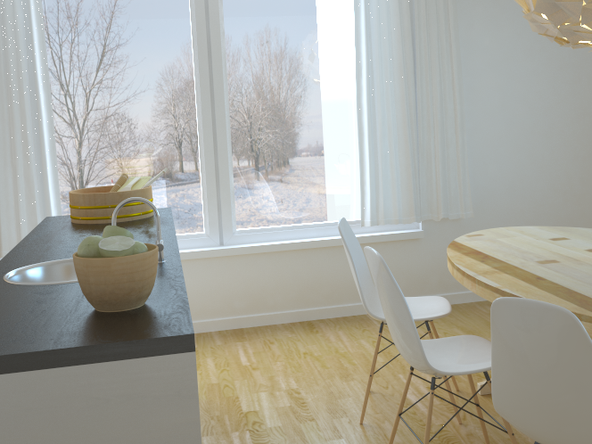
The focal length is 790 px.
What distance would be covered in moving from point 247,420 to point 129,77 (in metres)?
2.40

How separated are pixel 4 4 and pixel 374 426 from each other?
3.21 meters

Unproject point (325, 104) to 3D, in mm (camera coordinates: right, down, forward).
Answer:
(201, -790, 5273)

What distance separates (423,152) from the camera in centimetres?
526

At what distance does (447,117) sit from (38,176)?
264 cm

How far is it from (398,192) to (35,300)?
3.39 metres

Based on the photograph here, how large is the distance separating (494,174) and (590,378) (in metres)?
3.61

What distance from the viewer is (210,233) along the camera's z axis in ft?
17.1

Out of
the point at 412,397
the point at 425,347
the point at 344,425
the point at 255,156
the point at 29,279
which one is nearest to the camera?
the point at 29,279

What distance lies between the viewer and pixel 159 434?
1748 millimetres

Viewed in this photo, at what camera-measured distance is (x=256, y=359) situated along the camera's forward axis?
460 cm

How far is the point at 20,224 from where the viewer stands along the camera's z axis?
4827 mm

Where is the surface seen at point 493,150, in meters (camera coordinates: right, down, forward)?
(1.38, -0.50, 5.43)

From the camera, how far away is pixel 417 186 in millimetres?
5233

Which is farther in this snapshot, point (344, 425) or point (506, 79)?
point (506, 79)

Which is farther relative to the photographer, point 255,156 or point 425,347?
point 255,156

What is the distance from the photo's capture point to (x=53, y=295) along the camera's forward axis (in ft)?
7.19

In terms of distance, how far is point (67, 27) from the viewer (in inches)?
194

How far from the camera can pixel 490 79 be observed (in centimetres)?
536

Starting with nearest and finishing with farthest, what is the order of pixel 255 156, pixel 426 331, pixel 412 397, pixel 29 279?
pixel 29 279
pixel 412 397
pixel 426 331
pixel 255 156

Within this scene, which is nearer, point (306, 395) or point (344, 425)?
point (344, 425)

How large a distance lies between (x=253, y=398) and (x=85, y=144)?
2.06 m

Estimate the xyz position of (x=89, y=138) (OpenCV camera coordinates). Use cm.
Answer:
(-130, -53, 504)
